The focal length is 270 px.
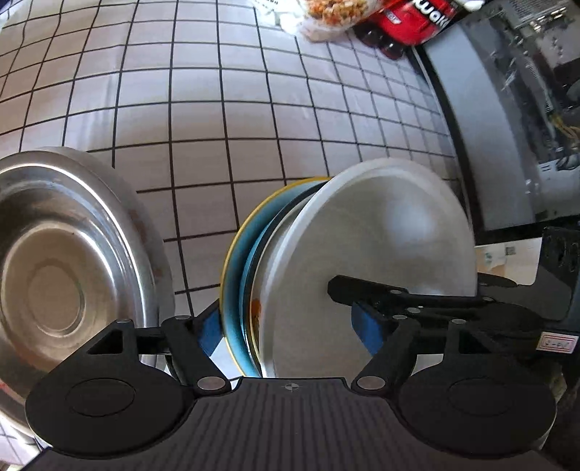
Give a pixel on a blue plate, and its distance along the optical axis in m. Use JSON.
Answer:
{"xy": [240, 268], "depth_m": 0.127}

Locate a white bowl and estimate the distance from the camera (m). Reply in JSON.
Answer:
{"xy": [381, 232], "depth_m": 0.159}

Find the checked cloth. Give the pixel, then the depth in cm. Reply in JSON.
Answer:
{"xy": [217, 108], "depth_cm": 21.4}

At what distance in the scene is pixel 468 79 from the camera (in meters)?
0.289

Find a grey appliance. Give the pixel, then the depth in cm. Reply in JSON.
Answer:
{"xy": [489, 144], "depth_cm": 29.1}

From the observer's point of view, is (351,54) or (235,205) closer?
(235,205)

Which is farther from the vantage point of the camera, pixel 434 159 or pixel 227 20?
pixel 434 159

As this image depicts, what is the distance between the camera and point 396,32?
273 mm

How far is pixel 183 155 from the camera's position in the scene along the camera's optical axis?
0.649 feet

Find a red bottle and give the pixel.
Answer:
(409, 18)

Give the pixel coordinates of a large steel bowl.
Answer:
(54, 272)

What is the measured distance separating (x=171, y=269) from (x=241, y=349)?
96mm

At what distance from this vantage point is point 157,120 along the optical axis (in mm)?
190

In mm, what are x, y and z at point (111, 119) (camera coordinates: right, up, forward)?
(-148, 98, 171)

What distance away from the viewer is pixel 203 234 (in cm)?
20.0

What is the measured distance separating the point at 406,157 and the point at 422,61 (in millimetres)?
208

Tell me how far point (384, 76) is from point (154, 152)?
0.326m

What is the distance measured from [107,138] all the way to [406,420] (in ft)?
0.798

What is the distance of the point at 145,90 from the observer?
185 mm

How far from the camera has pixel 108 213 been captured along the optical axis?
0.118 meters

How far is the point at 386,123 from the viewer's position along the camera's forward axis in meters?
0.308

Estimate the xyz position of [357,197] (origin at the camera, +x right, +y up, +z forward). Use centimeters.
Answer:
(3.7, 2.3, 14.3)

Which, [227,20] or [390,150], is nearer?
[227,20]
